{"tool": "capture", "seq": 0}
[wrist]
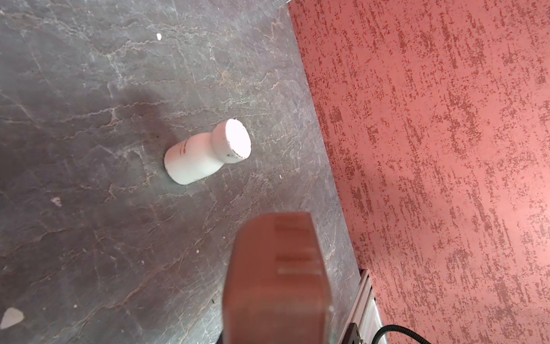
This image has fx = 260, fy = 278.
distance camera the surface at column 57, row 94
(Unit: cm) 17.3
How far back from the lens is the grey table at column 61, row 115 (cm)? 17.2
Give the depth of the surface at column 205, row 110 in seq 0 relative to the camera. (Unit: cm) 30.0
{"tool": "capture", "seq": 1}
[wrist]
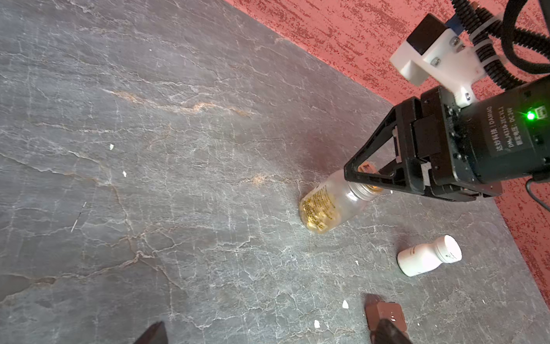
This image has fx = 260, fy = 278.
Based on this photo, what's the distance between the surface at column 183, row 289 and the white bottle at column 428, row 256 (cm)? 31.0
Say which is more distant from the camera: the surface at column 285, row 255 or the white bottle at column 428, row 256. white bottle at column 428, row 256
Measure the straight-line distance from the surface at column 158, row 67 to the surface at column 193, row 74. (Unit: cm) 4.4
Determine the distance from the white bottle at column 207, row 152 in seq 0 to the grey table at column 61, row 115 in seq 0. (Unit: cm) 9.6
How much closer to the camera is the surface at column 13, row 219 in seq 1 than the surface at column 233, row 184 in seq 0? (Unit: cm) 12.5
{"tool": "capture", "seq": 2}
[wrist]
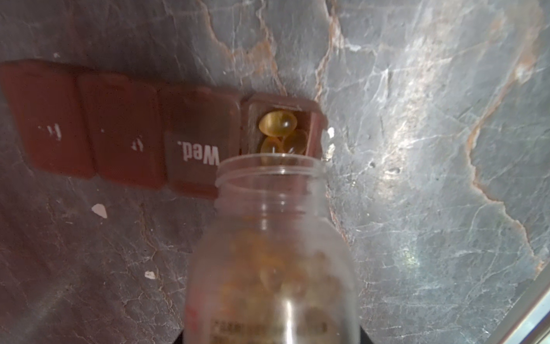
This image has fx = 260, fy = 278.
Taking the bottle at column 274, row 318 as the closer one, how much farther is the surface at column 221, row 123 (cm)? 3.4
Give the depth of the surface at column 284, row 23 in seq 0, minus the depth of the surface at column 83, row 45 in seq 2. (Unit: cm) 52.0
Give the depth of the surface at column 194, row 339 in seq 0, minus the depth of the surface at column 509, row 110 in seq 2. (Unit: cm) 10.6
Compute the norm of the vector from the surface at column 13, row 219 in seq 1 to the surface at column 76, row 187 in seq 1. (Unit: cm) 4.4
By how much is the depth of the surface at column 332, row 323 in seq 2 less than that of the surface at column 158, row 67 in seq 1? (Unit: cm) 26.9
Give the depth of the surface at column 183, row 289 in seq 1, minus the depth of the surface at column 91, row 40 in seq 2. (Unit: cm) 11.2
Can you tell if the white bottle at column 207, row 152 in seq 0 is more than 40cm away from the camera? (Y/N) N.
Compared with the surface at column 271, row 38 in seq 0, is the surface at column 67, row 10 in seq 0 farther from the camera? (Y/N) N.
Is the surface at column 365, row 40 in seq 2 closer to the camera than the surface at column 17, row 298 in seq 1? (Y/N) Y.
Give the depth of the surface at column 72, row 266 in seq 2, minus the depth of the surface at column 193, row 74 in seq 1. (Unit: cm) -19.0
